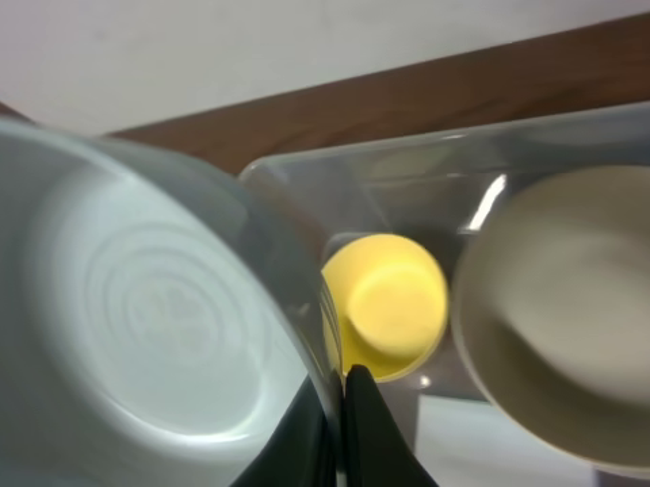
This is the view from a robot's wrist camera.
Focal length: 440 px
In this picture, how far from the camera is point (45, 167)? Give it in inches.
4.4 inches.
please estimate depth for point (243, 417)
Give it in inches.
5.2 inches.
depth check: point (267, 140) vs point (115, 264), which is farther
Point (267, 140).
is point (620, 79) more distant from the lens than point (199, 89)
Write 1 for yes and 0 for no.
0
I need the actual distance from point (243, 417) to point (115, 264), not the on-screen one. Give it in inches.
2.3 inches.
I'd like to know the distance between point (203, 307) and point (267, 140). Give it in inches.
19.4 inches.
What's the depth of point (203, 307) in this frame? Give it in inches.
4.9 inches.
